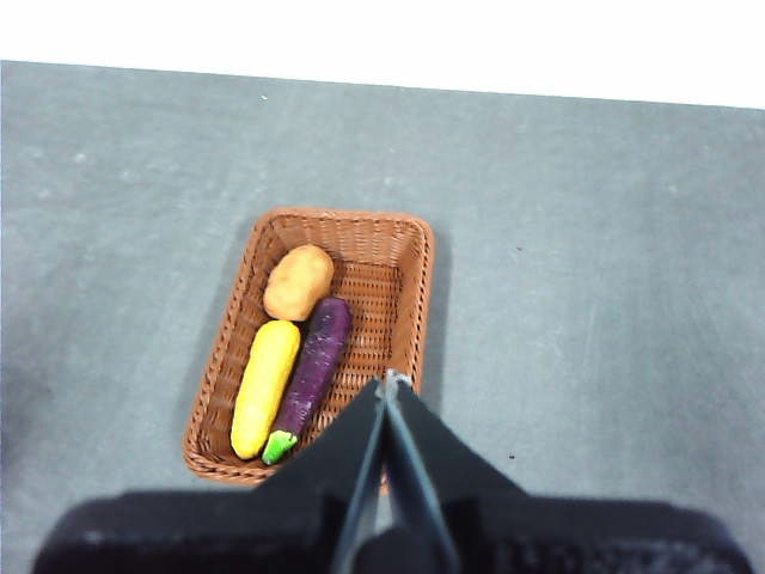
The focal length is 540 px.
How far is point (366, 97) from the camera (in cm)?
79.3
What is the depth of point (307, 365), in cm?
50.3
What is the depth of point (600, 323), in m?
0.583
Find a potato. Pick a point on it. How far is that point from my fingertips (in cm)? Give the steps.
Where the fingertips would meet: pixel (396, 414), depth ≈ 12.3 cm
Potato: pixel (301, 278), depth ≈ 54.0 cm
Forward = object depth − fingertip depth = 54.0 − 12.3 = 41.7 cm
Right of the fingertips ≈ -9.2 cm
Down from the fingertips ≈ -3.7 cm
Distance = √(forward² + right² + down²) = √(41.7² + (-9.2)² + (-3.7)²) = 42.9 cm
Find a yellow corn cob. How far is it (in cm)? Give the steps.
Location: (277, 340)
Opposite edges: (238, 456), (283, 321)
Size in pixels = √((283 − 238)² + (456 − 321)²) = 142 px
Physical size ≈ 12.8 cm
Distance from the camera = focal length × physical size ÷ size in pixels = 540 × 12.8 ÷ 142 = 48.7 cm
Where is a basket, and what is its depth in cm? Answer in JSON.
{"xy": [380, 251], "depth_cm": 60.1}
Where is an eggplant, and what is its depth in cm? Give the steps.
Location: (330, 319)
Opposite edges: (283, 453), (340, 298)
Size in pixels = √((340 − 283)² + (453 − 298)²) = 165 px
Physical size ≈ 15.5 cm
Distance from the camera = focal length × physical size ÷ size in pixels = 540 × 15.5 ÷ 165 = 50.7 cm
